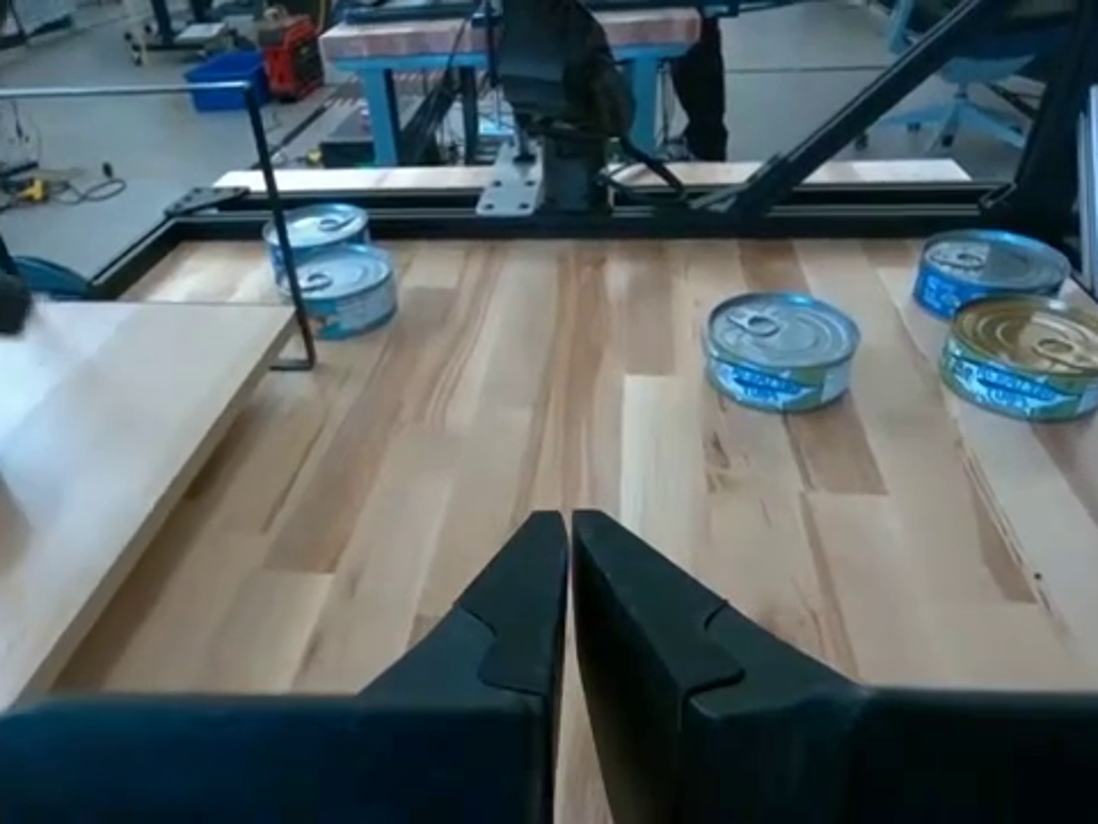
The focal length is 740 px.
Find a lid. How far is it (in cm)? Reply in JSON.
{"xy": [772, 328], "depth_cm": 44.3}
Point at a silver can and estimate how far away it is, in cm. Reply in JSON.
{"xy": [982, 262], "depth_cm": 50.5}
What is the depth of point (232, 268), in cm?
63.1
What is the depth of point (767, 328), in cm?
44.4
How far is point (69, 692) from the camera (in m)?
0.308
